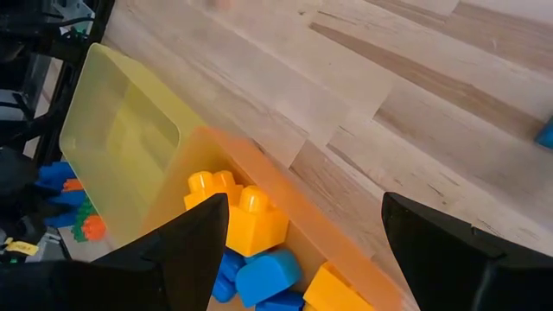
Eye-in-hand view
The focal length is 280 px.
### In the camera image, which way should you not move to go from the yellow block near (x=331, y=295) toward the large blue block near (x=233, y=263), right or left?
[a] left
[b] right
[b]

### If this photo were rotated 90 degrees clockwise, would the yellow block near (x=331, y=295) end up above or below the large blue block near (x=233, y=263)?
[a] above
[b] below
[b]

